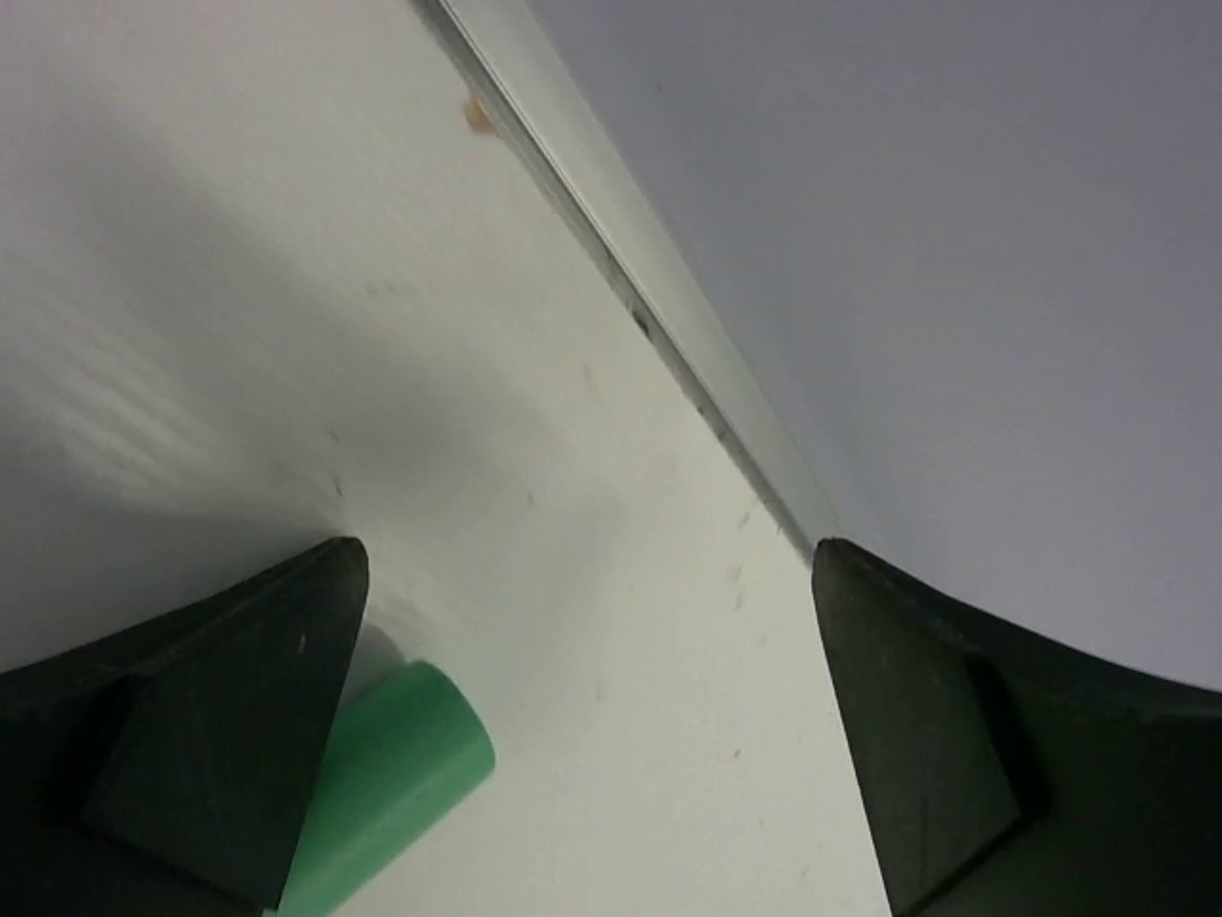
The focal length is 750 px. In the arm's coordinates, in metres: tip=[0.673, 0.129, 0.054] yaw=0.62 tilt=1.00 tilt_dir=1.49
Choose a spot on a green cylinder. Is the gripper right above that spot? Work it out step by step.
Green cylinder: at (409, 749)
Spot straight below the gripper: (475, 553)
Gap right in the picture ≈ -0.028 m
Gap up in the picture ≈ -0.031 m
Picture right, in the arm's axes = (cos(yaw), sin(yaw)) = (cos(0.62), sin(0.62)) = (0.814, 0.581)
Picture up, in the arm's axes = (-sin(yaw), cos(yaw)) = (-0.581, 0.814)
Move = gap right × picture right + gap up × picture up = -0.028 × (0.814, 0.581) + (-0.031) × (-0.581, 0.814) = (-0.005, -0.042) m
Goal = tip + move = (0.673, 0.129) + (-0.005, -0.042) = (0.668, 0.087) m
Length of the move = √((-0.005)² + (-0.042)²) = 0.042 m
Lined up (within 0.02 m)? 0.042 ≥ 0.02, so no
